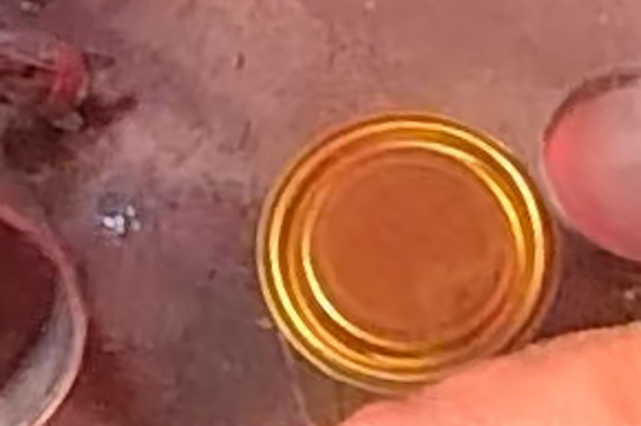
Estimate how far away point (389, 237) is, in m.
0.330
